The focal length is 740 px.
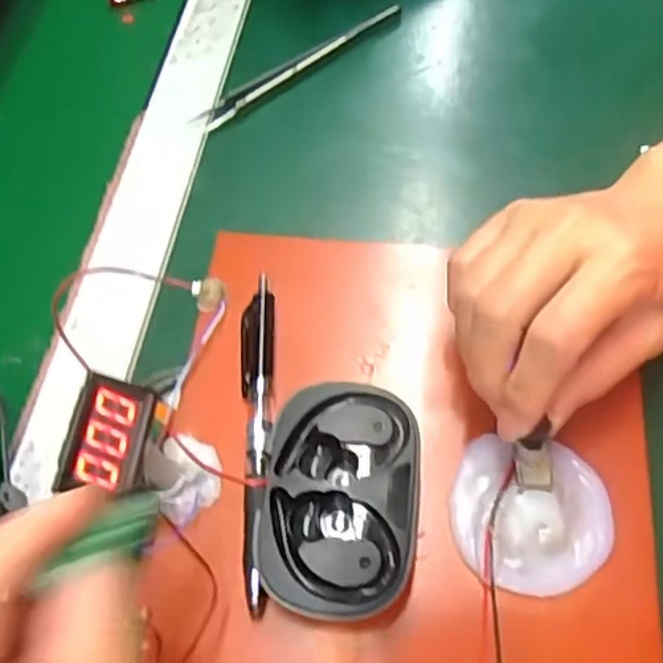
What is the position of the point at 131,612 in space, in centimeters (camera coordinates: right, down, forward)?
(-5.2, 7.3, 19.6)

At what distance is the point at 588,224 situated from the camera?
0.889 feet

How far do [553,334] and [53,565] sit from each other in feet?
0.559

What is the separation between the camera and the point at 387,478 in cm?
28.6

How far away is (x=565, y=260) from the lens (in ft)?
0.871

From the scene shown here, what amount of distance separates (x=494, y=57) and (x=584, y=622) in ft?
1.027

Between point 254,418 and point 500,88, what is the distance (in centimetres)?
24.8

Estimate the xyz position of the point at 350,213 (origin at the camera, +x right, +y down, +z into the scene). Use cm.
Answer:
(1.0, -6.3, 39.3)

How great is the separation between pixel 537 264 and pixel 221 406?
5.99 inches

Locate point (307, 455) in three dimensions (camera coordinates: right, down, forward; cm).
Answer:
(-1.0, 5.0, 30.3)

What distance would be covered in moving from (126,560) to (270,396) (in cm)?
12.7

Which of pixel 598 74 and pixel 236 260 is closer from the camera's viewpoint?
pixel 236 260

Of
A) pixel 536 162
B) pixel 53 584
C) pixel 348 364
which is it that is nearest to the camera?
pixel 53 584

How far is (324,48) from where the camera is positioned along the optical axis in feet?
1.443

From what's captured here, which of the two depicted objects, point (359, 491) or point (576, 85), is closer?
point (359, 491)

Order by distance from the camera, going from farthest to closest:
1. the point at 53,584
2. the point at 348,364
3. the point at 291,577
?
the point at 348,364
the point at 291,577
the point at 53,584

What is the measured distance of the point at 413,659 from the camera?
282mm

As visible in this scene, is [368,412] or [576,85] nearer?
[368,412]

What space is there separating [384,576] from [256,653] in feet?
0.198

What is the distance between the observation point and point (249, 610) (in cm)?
29.4

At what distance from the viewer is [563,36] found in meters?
0.441

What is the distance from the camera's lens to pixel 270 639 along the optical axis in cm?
28.7

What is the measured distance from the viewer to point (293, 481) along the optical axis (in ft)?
0.936
